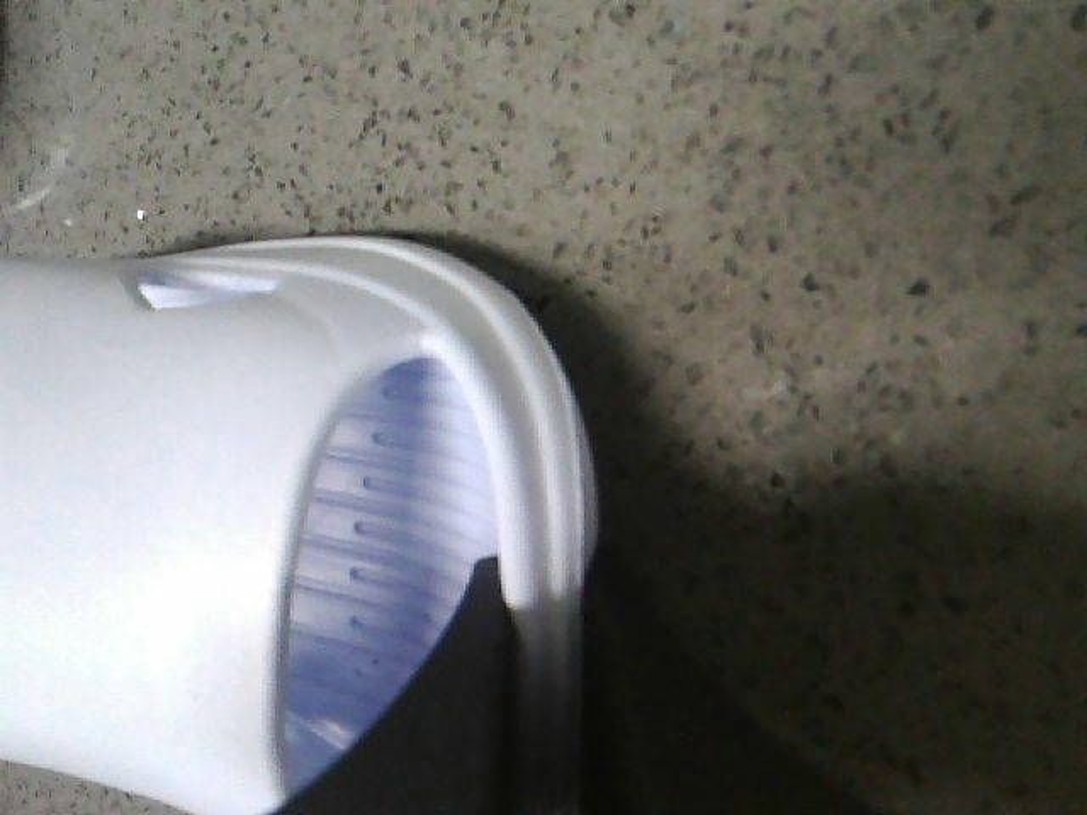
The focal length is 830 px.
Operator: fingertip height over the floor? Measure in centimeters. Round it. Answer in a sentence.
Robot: I'd estimate 2 cm.
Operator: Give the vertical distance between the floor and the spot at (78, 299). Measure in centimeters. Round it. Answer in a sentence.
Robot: It's 5 cm up.
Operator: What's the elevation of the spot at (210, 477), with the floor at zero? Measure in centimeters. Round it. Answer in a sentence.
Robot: Its height is 5 cm.
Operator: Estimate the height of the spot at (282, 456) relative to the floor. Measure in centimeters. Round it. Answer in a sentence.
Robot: Its height is 4 cm.
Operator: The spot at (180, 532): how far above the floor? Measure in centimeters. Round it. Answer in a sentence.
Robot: Its height is 5 cm.
